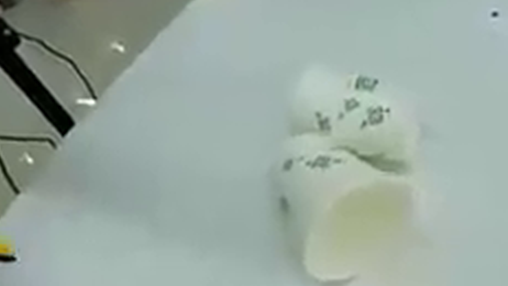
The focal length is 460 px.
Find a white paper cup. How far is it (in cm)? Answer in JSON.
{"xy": [346, 207], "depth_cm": 26.7}
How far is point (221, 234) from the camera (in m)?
0.37
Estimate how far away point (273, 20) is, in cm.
56.1
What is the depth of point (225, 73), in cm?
52.0
